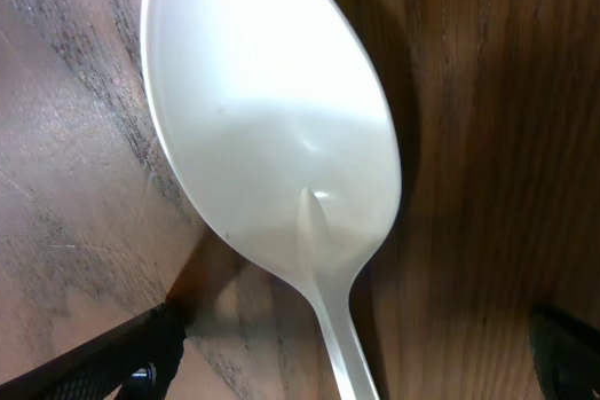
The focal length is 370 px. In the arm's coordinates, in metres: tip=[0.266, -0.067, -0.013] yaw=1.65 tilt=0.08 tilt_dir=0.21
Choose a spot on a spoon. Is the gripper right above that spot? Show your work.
Spoon: at (269, 103)
Where the gripper would land: (348, 326)
Error right in the image ≈ -0.015 m
Error up in the image ≈ 0.057 m
Image right, in the arm's axes = (cos(yaw), sin(yaw)) = (cos(1.65), sin(1.65)) = (-0.079, 0.997)
Image up, in the arm's axes = (-sin(yaw), cos(yaw)) = (-0.997, -0.079)
Move = error right · image right + error up · image up = -0.015 · (-0.079, 0.997) + 0.057 · (-0.997, -0.079) = (-0.056, -0.019) m
Target = tip + move = (0.266, -0.067) + (-0.056, -0.019) = (0.210, -0.086) m
Distance to move = √((-0.056)² + (-0.019)²) = 0.059 m
Lined up (within 0.02 m)? 0.059 ≥ 0.02, so no
